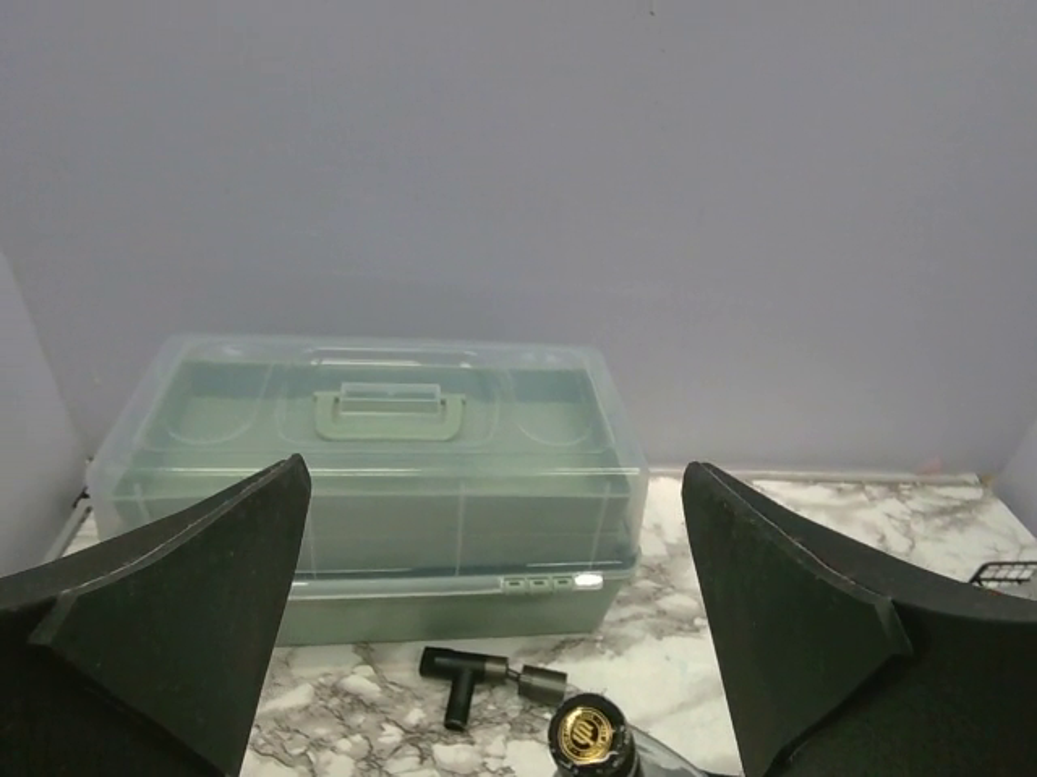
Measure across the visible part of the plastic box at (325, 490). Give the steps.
Real size ≈ 39.6 cm
Opposite edges: (89, 490), (647, 490)
Apparent size = 647 - 89 = 558 px
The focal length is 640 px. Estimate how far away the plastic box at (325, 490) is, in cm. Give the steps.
Depth = focal length * real size / apparent size = 640 * 39.6 / 558 = 45.4 cm
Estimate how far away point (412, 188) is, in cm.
58.3
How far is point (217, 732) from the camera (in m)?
0.10
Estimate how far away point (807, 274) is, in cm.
67.3
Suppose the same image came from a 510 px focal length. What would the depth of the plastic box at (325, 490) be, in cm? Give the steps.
Depth = focal length * real size / apparent size = 510 * 39.6 / 558 = 36.2 cm
